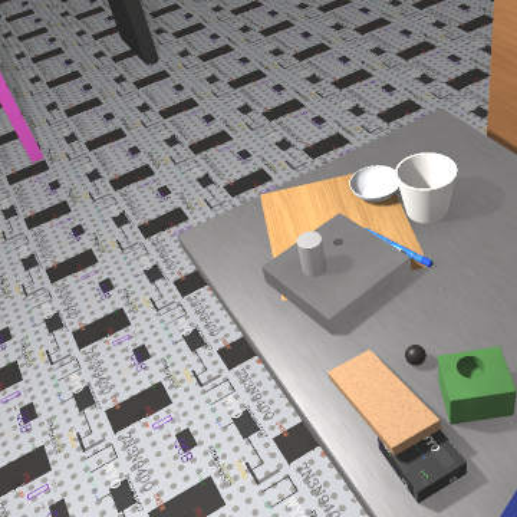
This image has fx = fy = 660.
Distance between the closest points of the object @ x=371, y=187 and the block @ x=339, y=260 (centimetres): 5.5 cm
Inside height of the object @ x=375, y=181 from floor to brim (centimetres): 2.3 cm
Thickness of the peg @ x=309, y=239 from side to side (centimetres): 3.4 cm
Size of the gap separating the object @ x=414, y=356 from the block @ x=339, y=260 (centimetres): 9.7 cm
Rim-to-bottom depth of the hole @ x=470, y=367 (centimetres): 1.8 cm
